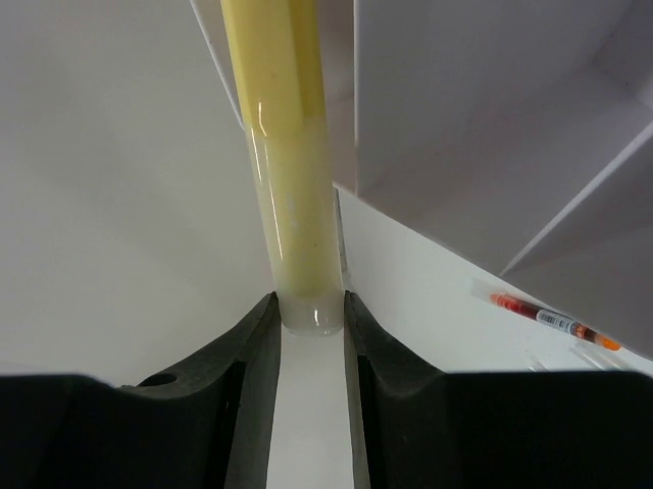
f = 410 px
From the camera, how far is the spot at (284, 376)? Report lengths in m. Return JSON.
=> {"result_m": 0.997}
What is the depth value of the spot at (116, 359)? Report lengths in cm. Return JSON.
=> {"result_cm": 76.3}
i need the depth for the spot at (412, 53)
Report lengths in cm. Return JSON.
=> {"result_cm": 9.5}
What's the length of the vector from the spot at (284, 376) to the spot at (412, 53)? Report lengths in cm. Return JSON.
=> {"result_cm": 98.2}
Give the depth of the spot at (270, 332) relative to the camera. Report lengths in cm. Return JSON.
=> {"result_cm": 11.0}
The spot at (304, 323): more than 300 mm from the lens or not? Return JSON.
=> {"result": false}
